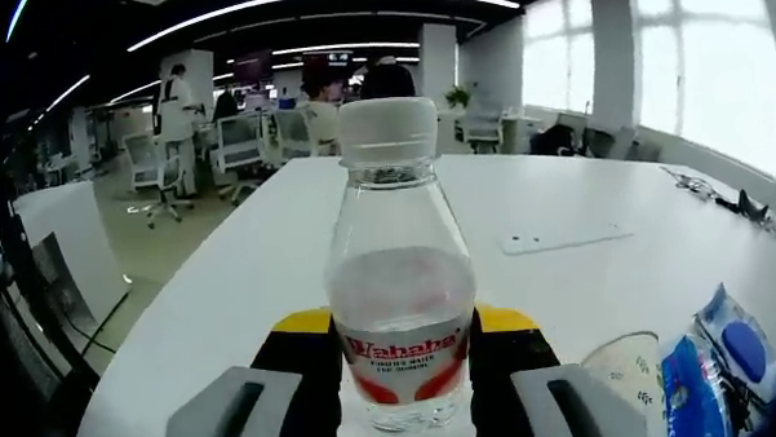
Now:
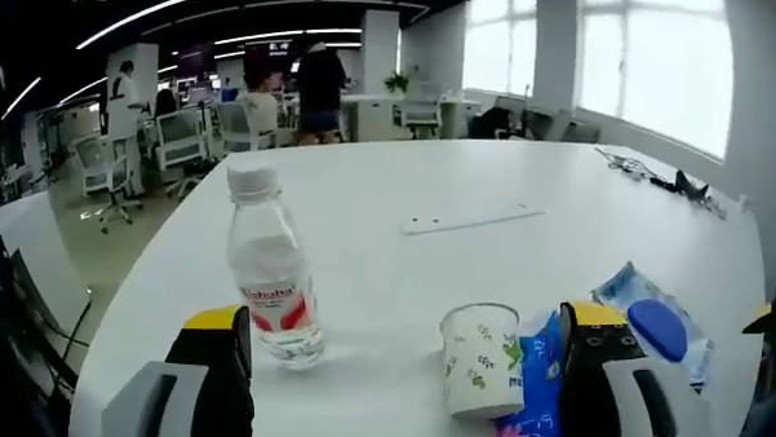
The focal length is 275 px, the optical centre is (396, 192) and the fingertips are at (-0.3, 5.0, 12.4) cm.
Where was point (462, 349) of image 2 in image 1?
[620, 387]
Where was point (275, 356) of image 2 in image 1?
[379, 429]
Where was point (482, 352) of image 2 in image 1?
[641, 389]
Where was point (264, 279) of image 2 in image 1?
[405, 322]
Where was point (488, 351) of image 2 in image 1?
[646, 386]
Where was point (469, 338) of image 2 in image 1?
[626, 373]
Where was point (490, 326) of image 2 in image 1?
[646, 358]
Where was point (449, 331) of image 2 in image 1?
[602, 365]
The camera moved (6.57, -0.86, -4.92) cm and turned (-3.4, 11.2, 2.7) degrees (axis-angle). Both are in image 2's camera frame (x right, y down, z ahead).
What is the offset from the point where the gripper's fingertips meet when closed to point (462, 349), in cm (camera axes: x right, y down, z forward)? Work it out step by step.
In image 1: (620, 387)
Lens distortion: too large to triangulate
Depth ≈ 16.3 cm
Right of the camera ≈ 4.6 cm
Down from the camera ≈ 10.8 cm
From the fingertips = (right, down, depth) − fingertips = (4.6, 10.8, 16.3) − (-0.3, 5.0, 12.4) = (4.9, 5.8, 3.9) cm
Between the fingers? no
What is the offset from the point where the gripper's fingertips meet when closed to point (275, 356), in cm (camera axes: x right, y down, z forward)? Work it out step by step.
In image 1: (379, 429)
Lens distortion: too large to triangulate
Depth ≈ 17.6 cm
Right of the camera ≈ -9.7 cm
Down from the camera ≈ 13.1 cm
From the fingertips = (right, down, depth) − fingertips = (-9.7, 13.1, 17.6) − (-0.3, 5.0, 12.4) = (-9.4, 8.1, 5.2) cm
Between the fingers? no
